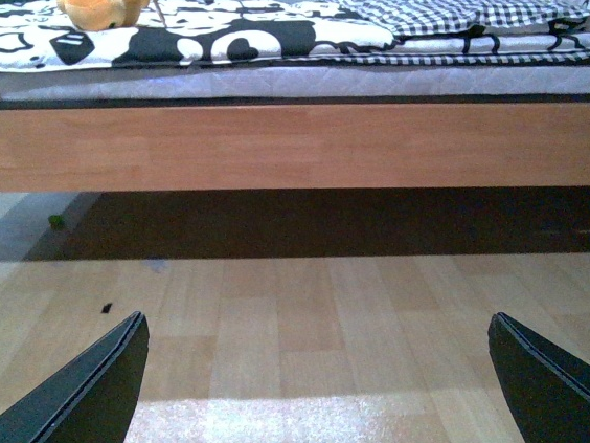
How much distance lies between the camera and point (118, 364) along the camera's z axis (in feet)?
0.272

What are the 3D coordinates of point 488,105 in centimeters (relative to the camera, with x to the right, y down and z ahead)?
(36.3, -21.8, 79.8)

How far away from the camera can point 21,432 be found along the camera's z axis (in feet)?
0.205

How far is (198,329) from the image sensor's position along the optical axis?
85.6 cm

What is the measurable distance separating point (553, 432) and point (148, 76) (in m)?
0.829

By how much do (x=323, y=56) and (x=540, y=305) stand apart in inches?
28.18

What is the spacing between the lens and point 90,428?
7.3 centimetres

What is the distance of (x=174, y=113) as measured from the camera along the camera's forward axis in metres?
0.768

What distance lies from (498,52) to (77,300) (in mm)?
1026

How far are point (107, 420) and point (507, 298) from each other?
1.026 metres

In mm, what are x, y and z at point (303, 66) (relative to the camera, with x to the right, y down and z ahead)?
(16, -291, 791)

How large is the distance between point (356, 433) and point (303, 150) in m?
0.505

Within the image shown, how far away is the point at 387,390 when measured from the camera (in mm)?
731

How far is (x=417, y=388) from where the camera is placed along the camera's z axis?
0.734 metres

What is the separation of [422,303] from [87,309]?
2.452 feet

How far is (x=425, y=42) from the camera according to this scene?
81.5 cm

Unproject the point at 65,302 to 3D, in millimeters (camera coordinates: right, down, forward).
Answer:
(-521, 182, 916)

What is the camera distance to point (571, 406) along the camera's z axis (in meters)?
0.077
